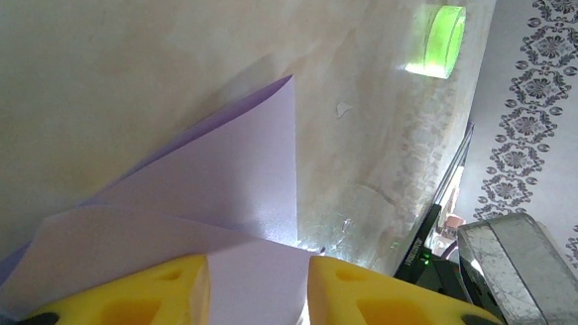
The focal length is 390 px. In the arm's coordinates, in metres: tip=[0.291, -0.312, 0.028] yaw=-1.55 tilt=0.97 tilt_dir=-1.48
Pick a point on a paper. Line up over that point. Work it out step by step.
Paper: pixel (241, 168)
Going straight down, the gripper lands at: (212, 251)
Offset right in the image ≈ 0.014 m
Offset up in the image ≈ 0.018 m
Image right, in the arm's axes = (cos(yaw), sin(yaw)) = (cos(-1.55), sin(-1.55)) = (0.021, -1.000)
Image up, in the arm's axes = (-sin(yaw), cos(yaw)) = (1.000, 0.021)
Move = offset right × image right + offset up × image up = 0.014 × (0.021, -1.000) + 0.018 × (1.000, 0.021) = (0.018, -0.014) m
New position = tip + move = (0.291, -0.312) + (0.018, -0.014) = (0.309, -0.326) m
Distance to move = √(0.018² + (-0.014)²) = 0.023 m
Lined up already (within 0.02 m)? 0.023 ≥ 0.02, so no
